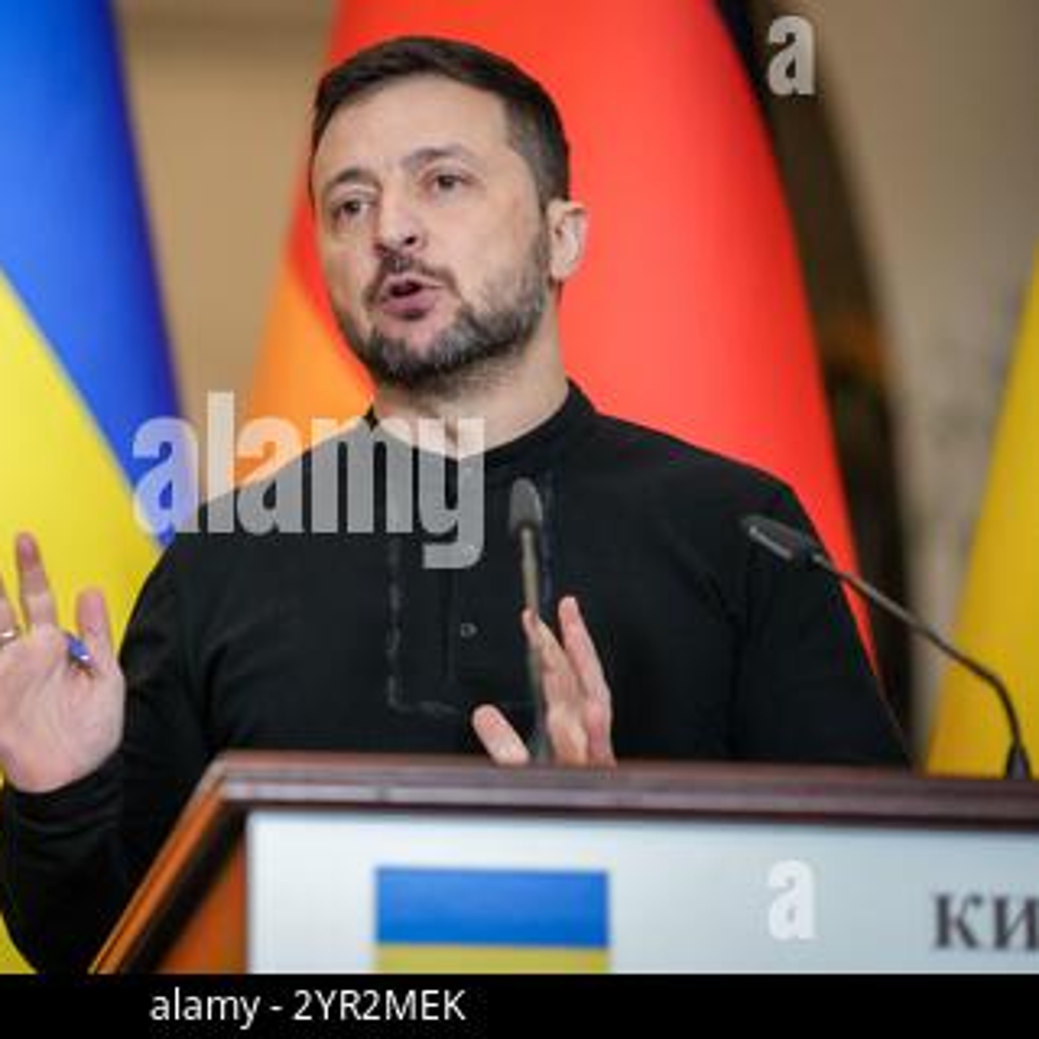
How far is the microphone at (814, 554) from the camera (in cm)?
373.8
